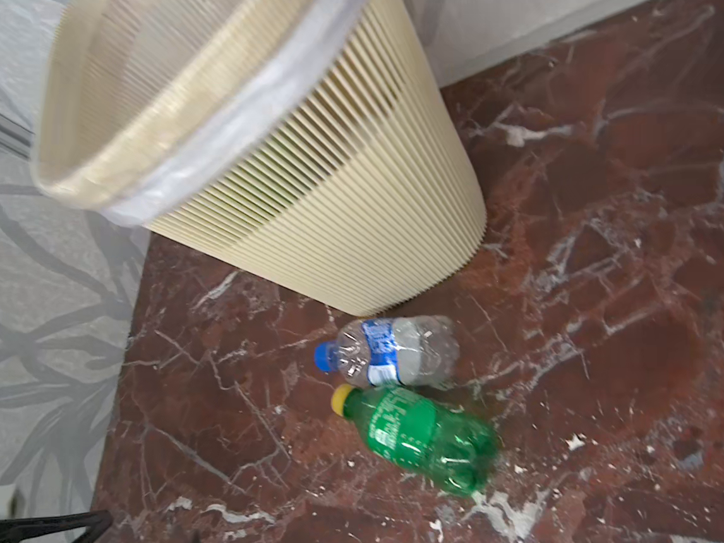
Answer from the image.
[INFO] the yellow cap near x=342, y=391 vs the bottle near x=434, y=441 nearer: the bottle
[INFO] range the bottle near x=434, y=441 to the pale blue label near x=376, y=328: 118 millimetres
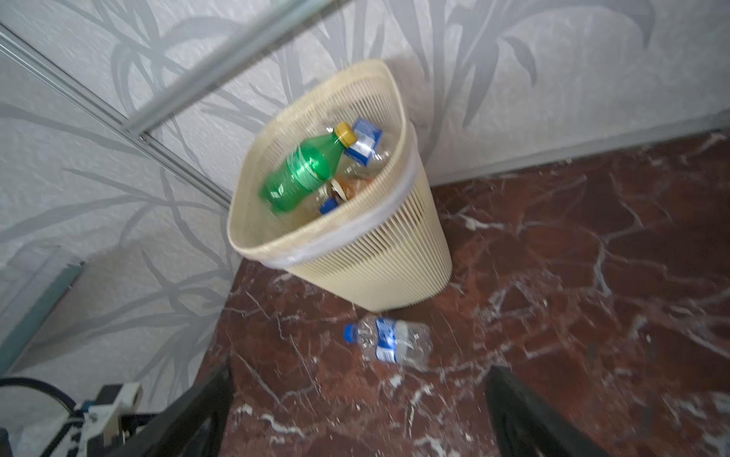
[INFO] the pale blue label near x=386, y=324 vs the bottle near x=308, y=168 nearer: the bottle
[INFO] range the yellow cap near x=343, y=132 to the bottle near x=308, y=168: 70 millimetres
